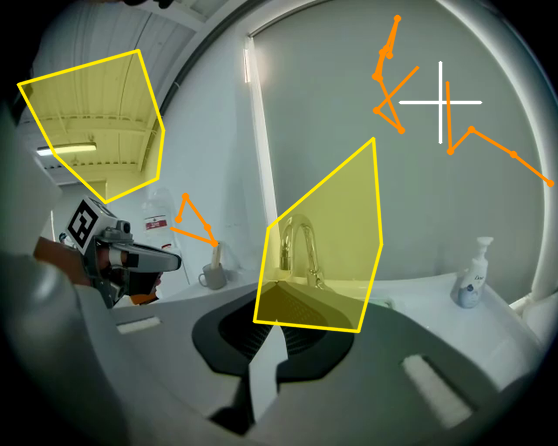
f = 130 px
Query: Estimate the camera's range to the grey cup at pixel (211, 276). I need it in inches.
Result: approx. 18.4 inches
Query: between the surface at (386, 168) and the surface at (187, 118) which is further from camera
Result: the surface at (187, 118)
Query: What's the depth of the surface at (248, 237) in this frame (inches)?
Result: approx. 19.5 inches
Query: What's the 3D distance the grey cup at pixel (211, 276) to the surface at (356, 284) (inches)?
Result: approx. 20.1 inches
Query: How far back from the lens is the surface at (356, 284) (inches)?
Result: approx. 12.2 inches
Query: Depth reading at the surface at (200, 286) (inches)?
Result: approx. 18.5 inches
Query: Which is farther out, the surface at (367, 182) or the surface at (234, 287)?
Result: the surface at (234, 287)
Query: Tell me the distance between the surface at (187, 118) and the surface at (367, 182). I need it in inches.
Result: approx. 49.2 inches
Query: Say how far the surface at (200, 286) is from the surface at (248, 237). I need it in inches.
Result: approx. 12.0 inches
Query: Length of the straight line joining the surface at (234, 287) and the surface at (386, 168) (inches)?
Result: approx. 27.9 inches
